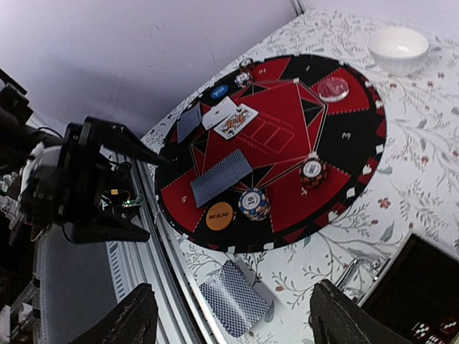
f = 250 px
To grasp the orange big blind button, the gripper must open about 4.8 centimetres.
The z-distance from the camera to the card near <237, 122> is 49.4 centimetres.
